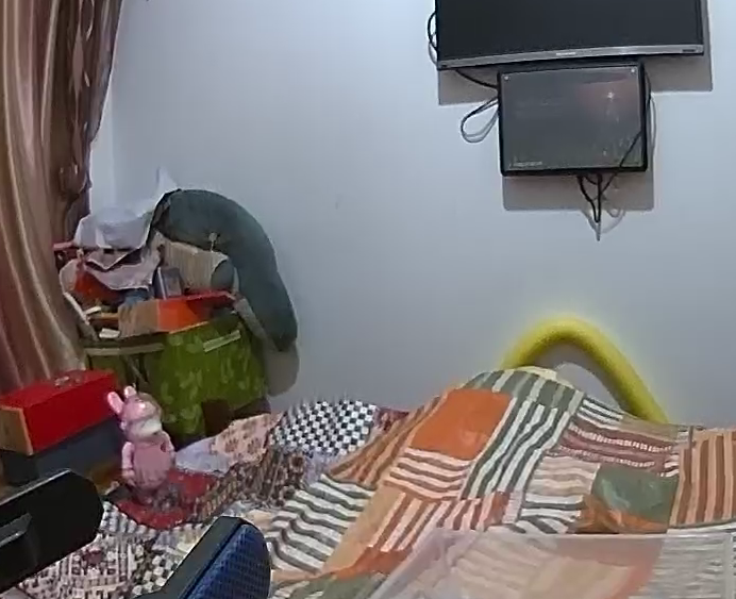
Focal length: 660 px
Q1. Tell me the distance from the camera to the spot at pixel (32,409).
[1] 2.0 ft
[2] 3.8 ft
A1. 2

Q2. What's the camera depth reading for the spot at pixel (353,598)?
[1] 1.8 ft
[2] 3.2 ft
A2. 1

Q3. Need the closer of the spot at pixel (360,379) and the spot at pixel (179,429) to the camera.
[1] the spot at pixel (360,379)
[2] the spot at pixel (179,429)
A3. 2

